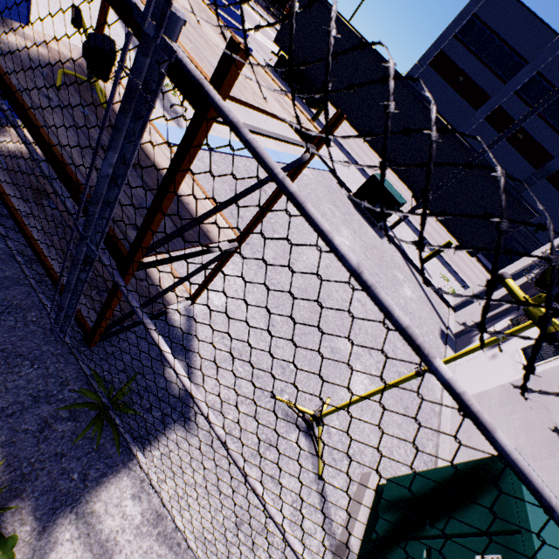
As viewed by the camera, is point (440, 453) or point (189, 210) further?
point (440, 453)

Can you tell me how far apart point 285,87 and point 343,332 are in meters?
14.8

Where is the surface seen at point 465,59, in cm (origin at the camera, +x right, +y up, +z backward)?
(1792, 2121, -2698)

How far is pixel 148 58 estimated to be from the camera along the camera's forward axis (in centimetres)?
97

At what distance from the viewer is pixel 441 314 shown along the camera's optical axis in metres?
8.55

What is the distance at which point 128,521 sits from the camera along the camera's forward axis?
1.77 metres

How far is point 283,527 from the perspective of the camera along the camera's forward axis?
3.97 ft

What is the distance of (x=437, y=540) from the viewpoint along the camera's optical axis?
1983mm

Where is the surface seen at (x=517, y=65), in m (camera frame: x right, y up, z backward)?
(21.58, 19.44, -25.34)

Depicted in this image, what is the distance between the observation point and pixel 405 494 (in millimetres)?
2516

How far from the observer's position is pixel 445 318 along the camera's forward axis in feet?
28.3

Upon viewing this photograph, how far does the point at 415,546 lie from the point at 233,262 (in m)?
3.31

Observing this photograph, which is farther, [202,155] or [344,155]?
[344,155]

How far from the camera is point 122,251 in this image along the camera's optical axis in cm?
163

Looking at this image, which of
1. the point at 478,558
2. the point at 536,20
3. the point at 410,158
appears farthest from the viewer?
the point at 536,20

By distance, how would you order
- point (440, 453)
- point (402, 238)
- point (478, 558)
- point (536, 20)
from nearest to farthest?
point (478, 558)
point (440, 453)
point (402, 238)
point (536, 20)

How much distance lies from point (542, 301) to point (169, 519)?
262cm

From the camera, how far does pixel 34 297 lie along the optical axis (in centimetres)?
217

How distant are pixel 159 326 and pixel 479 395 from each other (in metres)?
5.52

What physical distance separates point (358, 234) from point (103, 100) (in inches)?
275

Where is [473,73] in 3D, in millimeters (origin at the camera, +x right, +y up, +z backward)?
(18708, 19801, -26906)

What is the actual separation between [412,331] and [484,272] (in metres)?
28.6

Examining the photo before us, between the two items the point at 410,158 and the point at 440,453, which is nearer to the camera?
the point at 440,453
